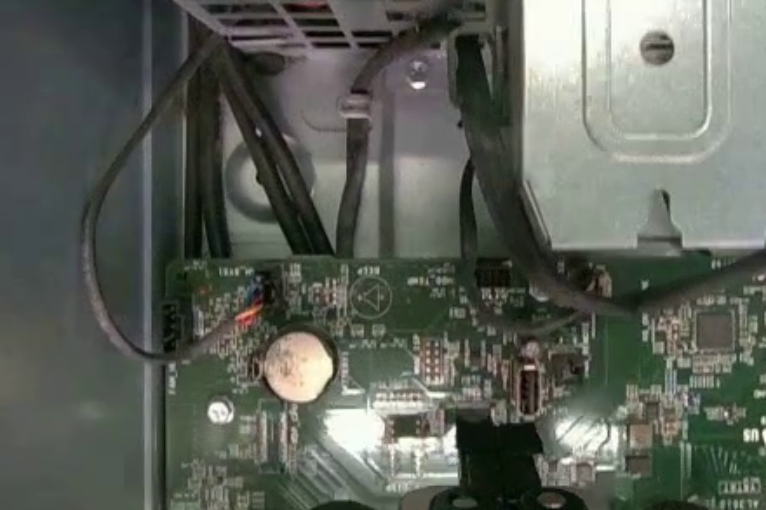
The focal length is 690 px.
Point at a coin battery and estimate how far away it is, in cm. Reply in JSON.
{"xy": [298, 362], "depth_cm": 19.8}
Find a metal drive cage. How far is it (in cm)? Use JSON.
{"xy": [648, 23], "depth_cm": 12.5}
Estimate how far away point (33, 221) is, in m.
0.143
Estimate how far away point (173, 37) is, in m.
0.205
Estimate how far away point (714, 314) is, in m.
0.209
